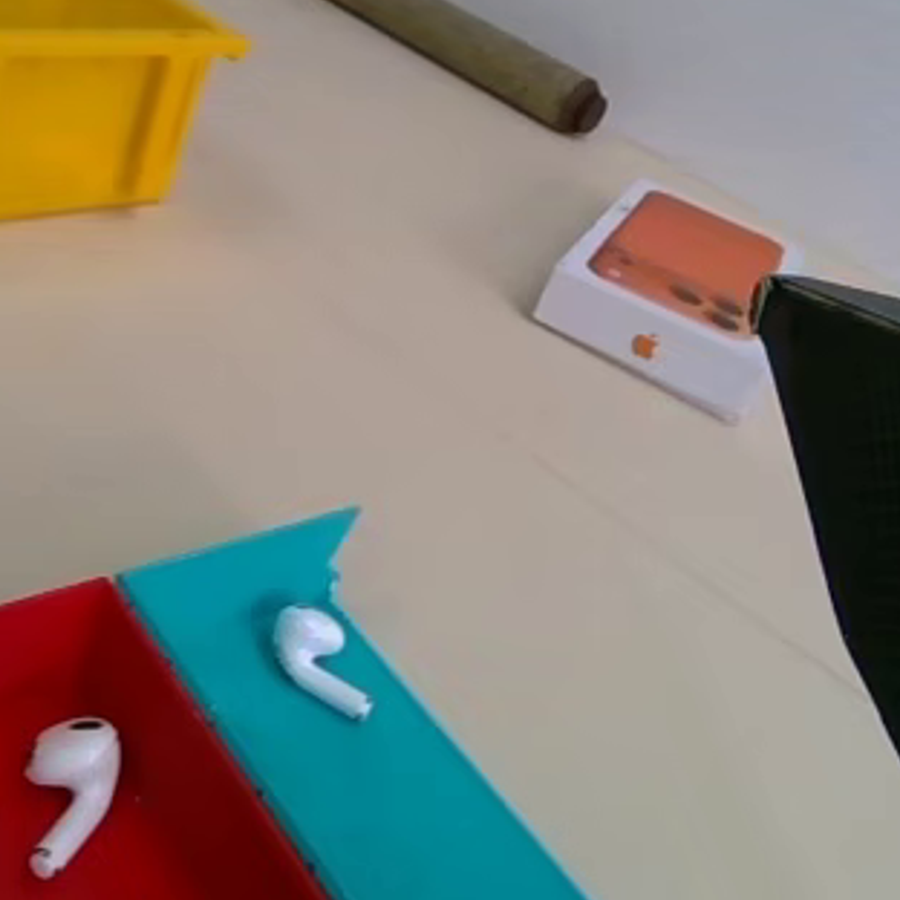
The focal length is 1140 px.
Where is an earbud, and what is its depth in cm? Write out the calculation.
Position in the image: (76, 757)
Edge pixels: (73, 719), (73, 855)
Size in the image = 855 - 719 = 136 px
Actual size: about 2.8 cm
Depth = focal length * actual size / size in the image = 1140 * 2.8 / 136 = 23.5 cm
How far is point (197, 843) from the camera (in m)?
0.243
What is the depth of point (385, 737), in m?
0.263
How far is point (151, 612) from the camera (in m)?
0.265
